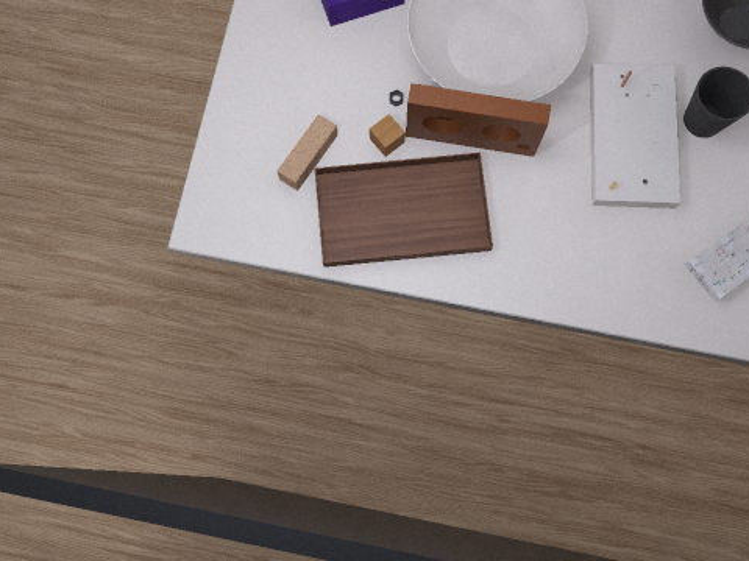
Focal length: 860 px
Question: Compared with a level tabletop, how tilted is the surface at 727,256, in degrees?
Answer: 0

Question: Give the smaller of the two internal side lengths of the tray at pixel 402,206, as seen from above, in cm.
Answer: 13

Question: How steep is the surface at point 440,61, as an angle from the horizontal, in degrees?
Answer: 41

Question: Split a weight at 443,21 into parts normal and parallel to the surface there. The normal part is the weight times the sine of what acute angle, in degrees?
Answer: 50

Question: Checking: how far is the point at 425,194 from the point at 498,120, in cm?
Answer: 15

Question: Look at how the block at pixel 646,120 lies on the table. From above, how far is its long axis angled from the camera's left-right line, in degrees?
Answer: 88

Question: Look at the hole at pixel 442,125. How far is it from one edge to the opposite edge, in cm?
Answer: 5

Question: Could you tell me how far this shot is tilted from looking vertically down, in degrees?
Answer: 14

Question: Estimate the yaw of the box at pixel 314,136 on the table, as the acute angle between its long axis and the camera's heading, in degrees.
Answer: 37

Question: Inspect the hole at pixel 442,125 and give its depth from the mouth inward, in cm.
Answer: 2

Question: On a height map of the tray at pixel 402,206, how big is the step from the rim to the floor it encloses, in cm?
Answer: 2

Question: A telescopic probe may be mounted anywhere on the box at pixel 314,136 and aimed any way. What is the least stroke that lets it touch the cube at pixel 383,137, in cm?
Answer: 4

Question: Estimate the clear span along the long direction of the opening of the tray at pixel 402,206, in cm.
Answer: 22

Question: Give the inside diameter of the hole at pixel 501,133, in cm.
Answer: 5

